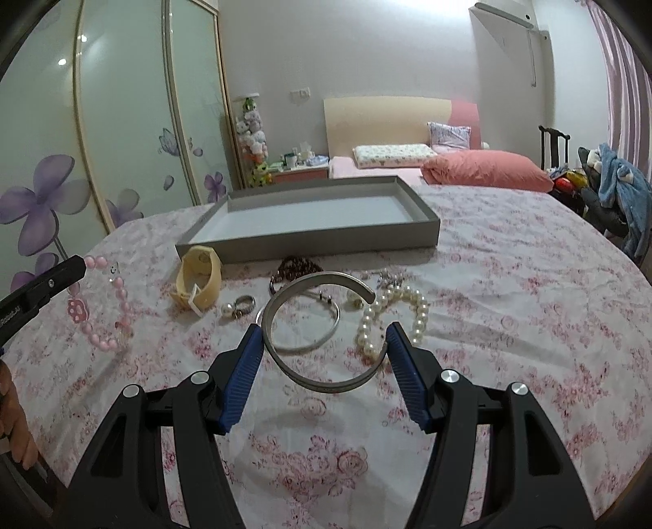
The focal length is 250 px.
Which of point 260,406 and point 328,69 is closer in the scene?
point 260,406

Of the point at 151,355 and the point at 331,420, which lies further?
the point at 151,355

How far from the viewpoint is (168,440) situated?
11.5 centimetres

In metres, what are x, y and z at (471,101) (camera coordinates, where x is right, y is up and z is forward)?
(1.404, 1.579, 1.741)

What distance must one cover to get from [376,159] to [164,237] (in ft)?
5.392

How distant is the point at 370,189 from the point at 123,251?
504mm

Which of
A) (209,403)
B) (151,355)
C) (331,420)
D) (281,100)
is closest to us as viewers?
(209,403)

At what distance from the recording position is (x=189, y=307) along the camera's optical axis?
22.6 centimetres

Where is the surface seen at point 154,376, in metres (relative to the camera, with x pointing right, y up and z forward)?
(-0.145, -0.094, 0.160)

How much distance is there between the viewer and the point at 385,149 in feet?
6.118

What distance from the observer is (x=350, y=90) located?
1.835 meters

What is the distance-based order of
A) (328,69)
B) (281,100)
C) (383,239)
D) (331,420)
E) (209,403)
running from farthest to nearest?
1. (281,100)
2. (328,69)
3. (383,239)
4. (331,420)
5. (209,403)

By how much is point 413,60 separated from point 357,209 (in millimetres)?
2268

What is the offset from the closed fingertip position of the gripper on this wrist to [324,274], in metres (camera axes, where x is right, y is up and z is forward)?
(-0.002, 0.031, 0.013)

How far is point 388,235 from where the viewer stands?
26.9cm

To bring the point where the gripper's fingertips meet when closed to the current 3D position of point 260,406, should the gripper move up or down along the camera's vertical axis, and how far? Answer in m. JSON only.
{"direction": "down", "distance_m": 0.057}

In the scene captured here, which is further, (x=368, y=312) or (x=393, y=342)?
(x=368, y=312)

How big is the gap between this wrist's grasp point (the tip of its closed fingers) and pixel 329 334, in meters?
0.064

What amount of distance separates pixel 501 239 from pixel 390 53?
2296 millimetres

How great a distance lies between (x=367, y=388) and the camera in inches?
5.82

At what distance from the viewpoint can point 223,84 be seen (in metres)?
1.735

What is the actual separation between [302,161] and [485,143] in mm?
1849

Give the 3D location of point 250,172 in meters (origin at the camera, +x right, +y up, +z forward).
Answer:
(-0.686, 0.840, 2.115)

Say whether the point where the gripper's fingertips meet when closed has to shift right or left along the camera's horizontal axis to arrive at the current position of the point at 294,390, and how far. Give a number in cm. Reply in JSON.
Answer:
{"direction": "left", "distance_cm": 2.2}

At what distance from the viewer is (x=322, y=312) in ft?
0.698

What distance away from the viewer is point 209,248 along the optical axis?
25.8 cm

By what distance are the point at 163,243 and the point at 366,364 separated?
15.79 inches
